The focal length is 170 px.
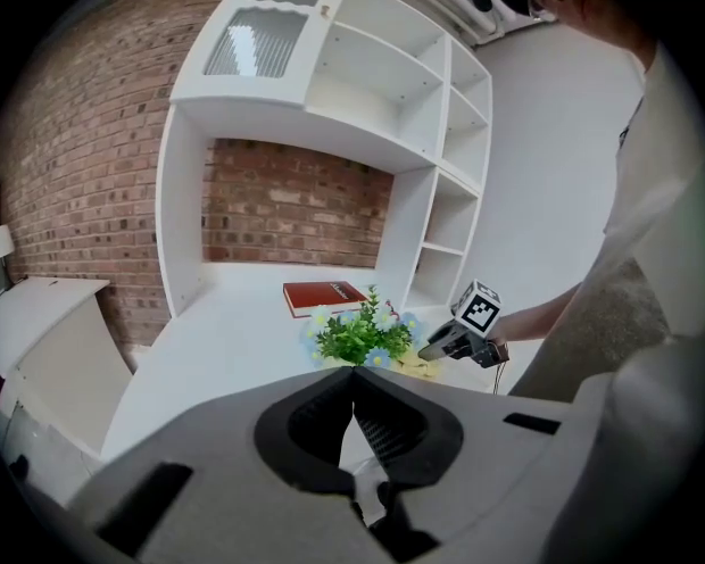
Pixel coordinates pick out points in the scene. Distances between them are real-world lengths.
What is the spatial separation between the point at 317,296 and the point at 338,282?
156 millimetres

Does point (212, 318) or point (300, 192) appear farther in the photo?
point (300, 192)

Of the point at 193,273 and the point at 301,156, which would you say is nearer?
the point at 193,273

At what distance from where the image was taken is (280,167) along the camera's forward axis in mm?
549

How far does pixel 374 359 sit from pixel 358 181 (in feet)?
2.35

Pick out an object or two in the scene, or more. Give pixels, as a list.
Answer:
- pot [357,336]

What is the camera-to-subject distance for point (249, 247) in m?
0.62

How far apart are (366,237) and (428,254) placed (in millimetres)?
328

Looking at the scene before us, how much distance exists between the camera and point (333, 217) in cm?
70.5

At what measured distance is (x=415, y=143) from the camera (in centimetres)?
49.1

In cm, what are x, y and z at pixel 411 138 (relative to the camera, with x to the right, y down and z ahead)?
(21.5, -53.1, 50.5)

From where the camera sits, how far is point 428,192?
490mm

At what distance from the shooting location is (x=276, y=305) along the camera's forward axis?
0.50 m

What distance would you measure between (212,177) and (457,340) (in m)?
0.89

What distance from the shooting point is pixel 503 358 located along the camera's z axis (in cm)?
25.9

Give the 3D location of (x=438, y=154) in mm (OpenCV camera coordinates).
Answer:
(267, -400, 430)

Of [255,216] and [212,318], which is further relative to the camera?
[255,216]

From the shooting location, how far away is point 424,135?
44.9cm
